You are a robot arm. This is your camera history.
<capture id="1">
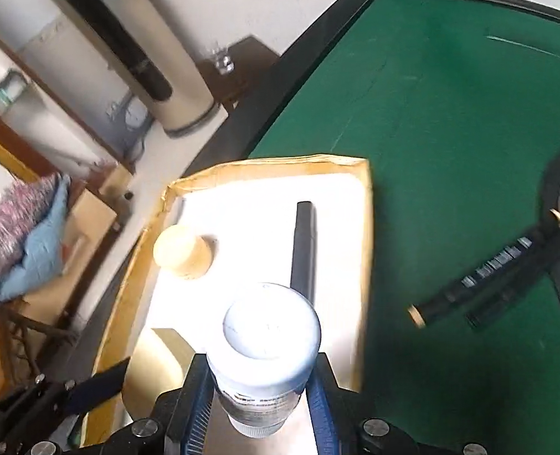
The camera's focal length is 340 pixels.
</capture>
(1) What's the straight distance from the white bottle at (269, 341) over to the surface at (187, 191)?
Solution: Roughly 21.6 cm in a straight line.
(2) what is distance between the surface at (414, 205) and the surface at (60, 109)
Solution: Looks like 161.1 cm.
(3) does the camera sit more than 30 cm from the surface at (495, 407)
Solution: No.
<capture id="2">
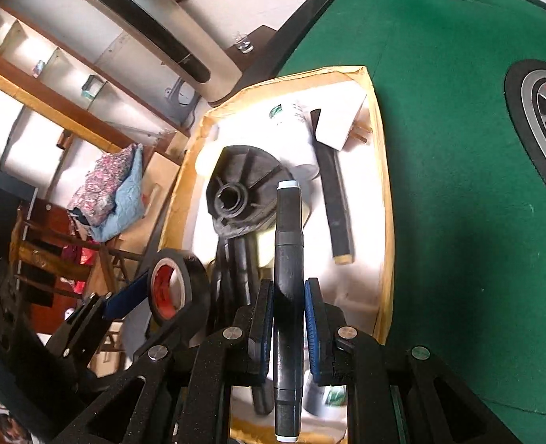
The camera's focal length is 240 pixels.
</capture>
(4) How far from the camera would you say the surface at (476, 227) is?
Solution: Looks like 12.0 cm.
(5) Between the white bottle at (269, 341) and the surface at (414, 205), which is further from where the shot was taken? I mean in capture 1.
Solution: The surface at (414, 205) is the more distant one.
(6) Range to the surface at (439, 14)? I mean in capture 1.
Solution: It's 37.0 cm away.
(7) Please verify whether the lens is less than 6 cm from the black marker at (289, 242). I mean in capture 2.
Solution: No.
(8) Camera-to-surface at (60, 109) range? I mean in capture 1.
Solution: Roughly 127.5 cm.
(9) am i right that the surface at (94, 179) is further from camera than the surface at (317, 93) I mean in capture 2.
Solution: Yes.
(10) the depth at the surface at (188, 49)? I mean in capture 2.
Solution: It's about 115.4 cm away.
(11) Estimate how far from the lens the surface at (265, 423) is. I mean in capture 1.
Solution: That's 10.3 cm.
